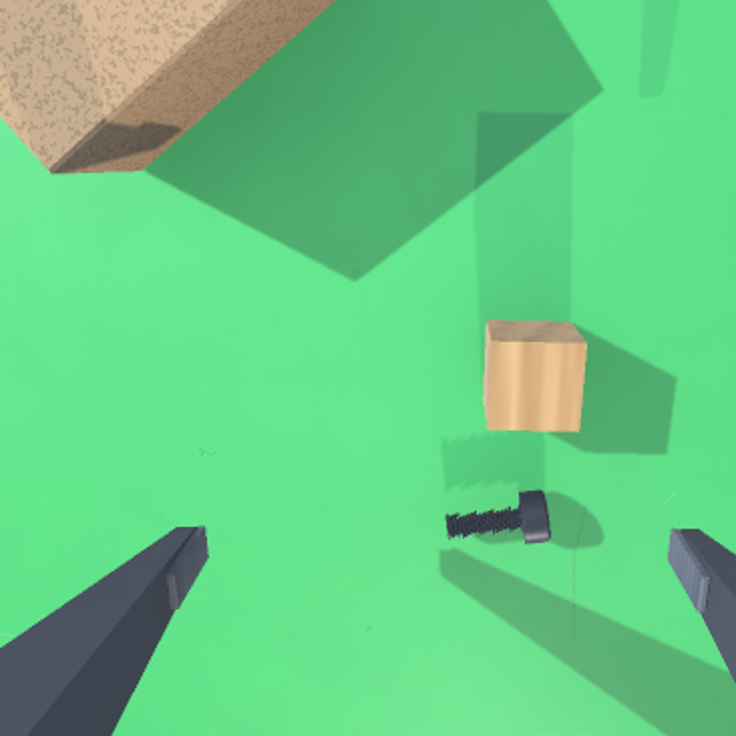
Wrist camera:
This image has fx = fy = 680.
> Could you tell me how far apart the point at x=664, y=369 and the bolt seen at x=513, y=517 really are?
~2.4 inches
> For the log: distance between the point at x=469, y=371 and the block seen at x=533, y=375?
~1.1 inches
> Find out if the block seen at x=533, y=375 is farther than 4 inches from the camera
yes
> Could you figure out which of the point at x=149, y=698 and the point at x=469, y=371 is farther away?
the point at x=149, y=698
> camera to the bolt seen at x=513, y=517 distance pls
~7.6 inches
